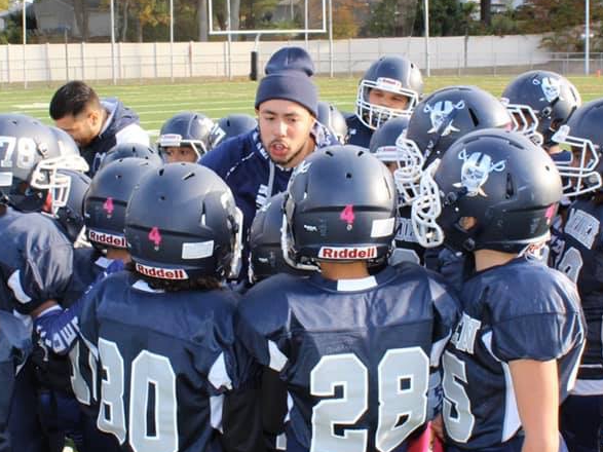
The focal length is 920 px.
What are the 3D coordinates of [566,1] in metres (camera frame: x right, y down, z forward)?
(15.19, -12.88, 54.05)

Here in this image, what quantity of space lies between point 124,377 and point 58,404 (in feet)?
4.49

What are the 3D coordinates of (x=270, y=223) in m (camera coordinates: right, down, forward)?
(-0.13, -0.01, 3.78)

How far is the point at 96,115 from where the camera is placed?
20.8 ft

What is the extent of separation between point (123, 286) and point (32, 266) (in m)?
0.62

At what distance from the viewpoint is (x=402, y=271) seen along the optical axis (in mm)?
3089

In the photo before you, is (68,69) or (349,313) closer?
(349,313)

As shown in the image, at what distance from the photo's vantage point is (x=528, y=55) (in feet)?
174

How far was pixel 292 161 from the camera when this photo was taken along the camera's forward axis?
14.6 ft

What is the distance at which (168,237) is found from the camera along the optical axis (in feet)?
10.4

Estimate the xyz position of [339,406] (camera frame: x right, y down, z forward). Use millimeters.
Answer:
(122, 578, 2965)

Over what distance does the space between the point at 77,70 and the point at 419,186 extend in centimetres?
4377

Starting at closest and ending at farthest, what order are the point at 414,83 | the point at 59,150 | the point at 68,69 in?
the point at 59,150
the point at 414,83
the point at 68,69

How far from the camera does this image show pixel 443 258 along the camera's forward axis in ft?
12.5

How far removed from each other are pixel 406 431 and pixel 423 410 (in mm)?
92

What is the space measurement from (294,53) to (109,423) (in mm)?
2222

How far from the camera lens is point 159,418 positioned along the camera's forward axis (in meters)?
3.13

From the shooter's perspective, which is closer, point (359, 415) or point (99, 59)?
point (359, 415)

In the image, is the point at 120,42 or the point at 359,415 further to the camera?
the point at 120,42

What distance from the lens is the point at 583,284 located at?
12.3 feet

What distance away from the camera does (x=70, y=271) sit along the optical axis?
382 cm

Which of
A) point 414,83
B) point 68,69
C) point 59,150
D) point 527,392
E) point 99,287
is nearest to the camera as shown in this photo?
point 527,392

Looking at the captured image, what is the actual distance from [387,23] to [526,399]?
45858mm
